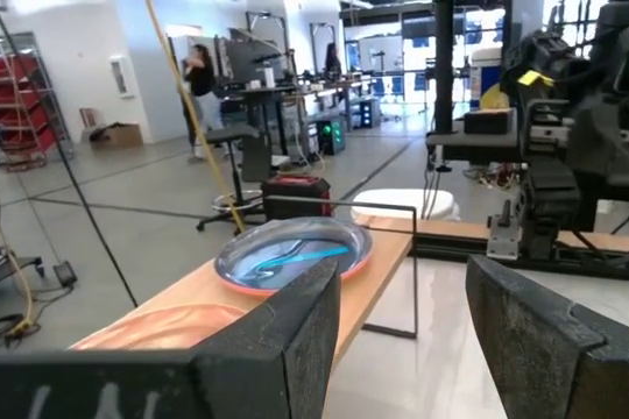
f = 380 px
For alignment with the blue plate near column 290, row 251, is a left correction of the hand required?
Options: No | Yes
Yes

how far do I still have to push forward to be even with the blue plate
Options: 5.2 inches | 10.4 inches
10.4 inches

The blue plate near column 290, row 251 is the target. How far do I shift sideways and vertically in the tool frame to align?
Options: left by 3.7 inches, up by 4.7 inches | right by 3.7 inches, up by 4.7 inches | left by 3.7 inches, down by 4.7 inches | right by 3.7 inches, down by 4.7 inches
left by 3.7 inches, down by 4.7 inches

